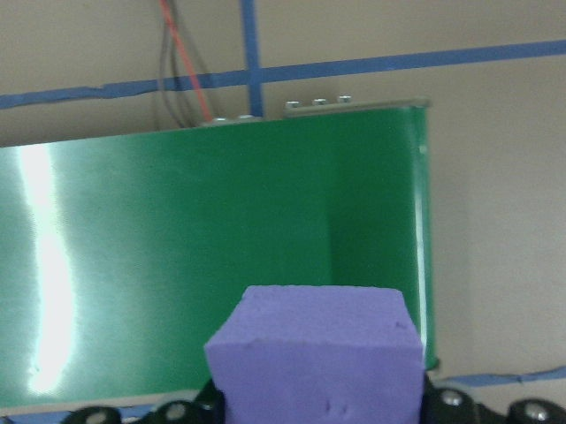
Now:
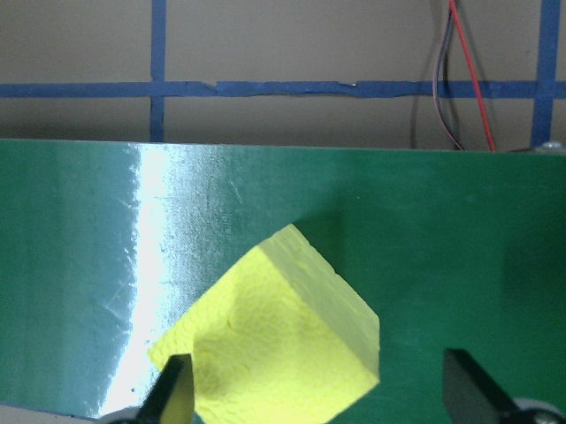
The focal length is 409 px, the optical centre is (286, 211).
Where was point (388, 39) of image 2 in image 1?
[123, 46]
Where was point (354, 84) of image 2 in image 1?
[101, 87]
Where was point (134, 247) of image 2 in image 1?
out of view
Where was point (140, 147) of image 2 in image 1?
out of view
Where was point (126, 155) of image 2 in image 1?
out of view
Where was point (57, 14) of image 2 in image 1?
out of view
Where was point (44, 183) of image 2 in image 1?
out of view
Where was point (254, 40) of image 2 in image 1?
[6, 56]
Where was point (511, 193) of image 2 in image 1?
[187, 160]
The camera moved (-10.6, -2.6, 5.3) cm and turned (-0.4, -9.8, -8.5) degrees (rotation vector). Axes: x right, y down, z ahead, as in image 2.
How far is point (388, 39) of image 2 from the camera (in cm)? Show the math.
Match in image 1: (123, 46)
Lens distortion: small
With the camera's turn undone = (123, 46) rotated by (0.4, 9.8, 8.5) degrees = (224, 34)
Shift in x = 224 - 388 = -164 px
Pixels from centre = 224 - 286 = -62 px
Depth = (focal length * move right - pixels from centre * move ahead) / shift = (409 * (-10.6) - (-62) * 5.3) / (-164) = (-4335.4 - (-328.6)) / (-164) = -4006.8 / (-164) = 24.4 cm
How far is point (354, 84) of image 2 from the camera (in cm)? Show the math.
Match in image 1: (101, 87)
Lens distortion: small
With the camera's turn undone = (101, 87) rotated by (0.4, 9.8, 8.5) degrees = (198, 71)
Shift in x = 198 - 354 = -156 px
Pixels from centre = 198 - 286 = -88 px
Depth = (focal length * move right - pixels from centre * move ahead) / shift = (409 * (-10.6) - (-88) * 5.3) / (-156) = (-4335.4 - (-466.4)) / (-156) = -3869 / (-156) = 24.8 cm
